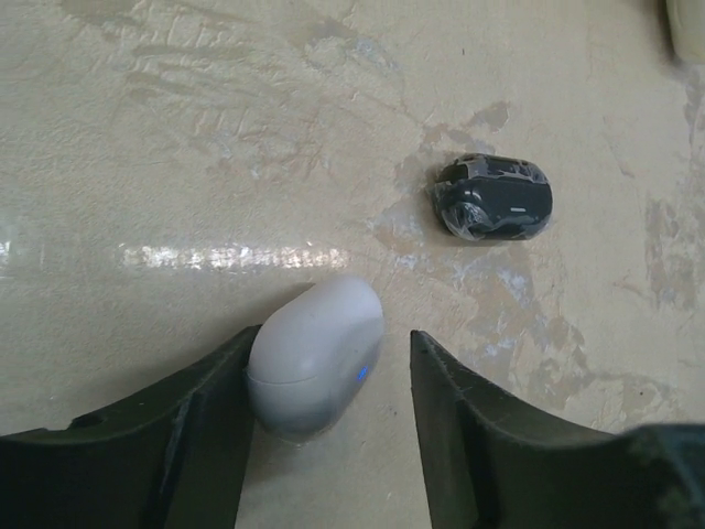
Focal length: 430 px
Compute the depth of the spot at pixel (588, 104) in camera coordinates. Maybe 27.4cm.
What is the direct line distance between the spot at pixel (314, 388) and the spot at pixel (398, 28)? Looks like 16.7cm.
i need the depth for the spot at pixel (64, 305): The depth is 12.4cm.
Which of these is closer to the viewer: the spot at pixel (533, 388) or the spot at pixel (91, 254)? I'd say the spot at pixel (91, 254).
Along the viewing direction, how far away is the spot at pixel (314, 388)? About 11.9cm.
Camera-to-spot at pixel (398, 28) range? It's 19.7cm away.
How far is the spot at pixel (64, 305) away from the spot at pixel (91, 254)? About 1.7cm.
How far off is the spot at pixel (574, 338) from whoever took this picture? 24.6cm.
